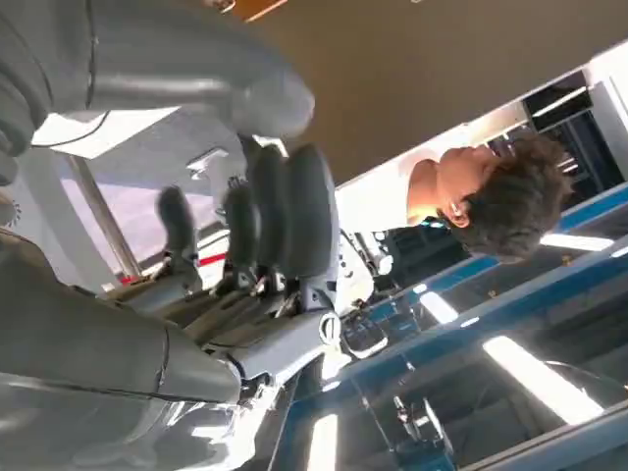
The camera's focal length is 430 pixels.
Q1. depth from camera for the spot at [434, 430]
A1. 216.9 cm.

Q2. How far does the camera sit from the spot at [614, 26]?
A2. 31.7 cm.

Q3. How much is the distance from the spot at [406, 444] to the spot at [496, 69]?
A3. 226.2 cm.

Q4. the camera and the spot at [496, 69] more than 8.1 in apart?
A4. Yes.

